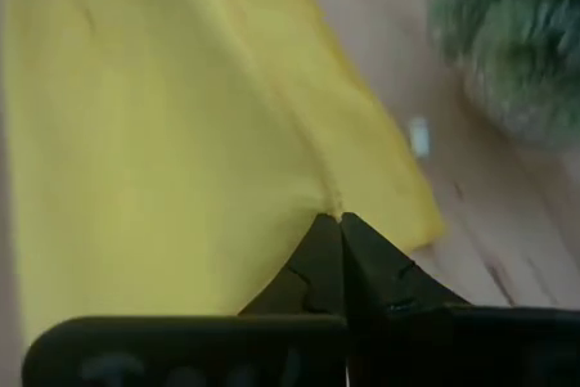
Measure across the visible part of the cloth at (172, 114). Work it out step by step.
Physical size: about 20.7 cm
Endpoints: (8, 137), (367, 87)
Size in pixels = sqrt((367 - 8)^2 + (137 - 87)^2) = 362 px
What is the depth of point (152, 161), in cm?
22.3
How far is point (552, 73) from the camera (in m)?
0.171
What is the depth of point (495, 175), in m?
0.236
